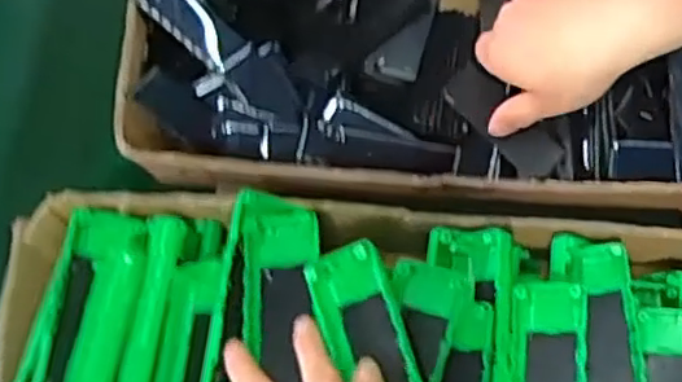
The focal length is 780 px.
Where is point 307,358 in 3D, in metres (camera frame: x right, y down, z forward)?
(-0.015, 0.088, 0.422)

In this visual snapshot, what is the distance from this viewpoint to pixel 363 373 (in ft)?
1.372

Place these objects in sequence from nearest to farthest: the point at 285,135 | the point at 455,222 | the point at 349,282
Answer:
the point at 349,282
the point at 455,222
the point at 285,135

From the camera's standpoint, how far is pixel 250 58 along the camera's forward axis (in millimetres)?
557

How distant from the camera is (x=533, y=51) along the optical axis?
44.6 cm

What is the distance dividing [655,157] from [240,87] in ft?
0.915

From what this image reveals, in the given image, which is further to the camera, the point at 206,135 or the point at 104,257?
the point at 206,135

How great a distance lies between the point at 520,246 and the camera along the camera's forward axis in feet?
1.643

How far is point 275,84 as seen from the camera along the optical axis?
55.8 centimetres

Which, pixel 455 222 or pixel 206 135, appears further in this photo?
pixel 206 135

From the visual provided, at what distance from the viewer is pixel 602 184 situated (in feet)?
1.541

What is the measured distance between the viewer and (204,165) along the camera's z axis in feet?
1.736

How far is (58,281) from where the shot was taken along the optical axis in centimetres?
51.0

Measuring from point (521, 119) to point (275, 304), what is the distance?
9.00 inches

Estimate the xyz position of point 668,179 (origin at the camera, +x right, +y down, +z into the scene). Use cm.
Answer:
(20.5, -0.9, 46.6)

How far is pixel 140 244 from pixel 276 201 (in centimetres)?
8.8

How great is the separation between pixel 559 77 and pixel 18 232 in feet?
1.117

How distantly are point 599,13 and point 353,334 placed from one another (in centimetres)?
22.2

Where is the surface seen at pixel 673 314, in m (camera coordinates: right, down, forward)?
(0.196, 0.073, 0.434)

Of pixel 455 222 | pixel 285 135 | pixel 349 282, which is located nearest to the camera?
pixel 349 282

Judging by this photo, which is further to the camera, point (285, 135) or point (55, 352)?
point (285, 135)

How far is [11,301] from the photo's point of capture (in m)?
0.521

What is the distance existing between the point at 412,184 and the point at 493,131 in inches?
2.46
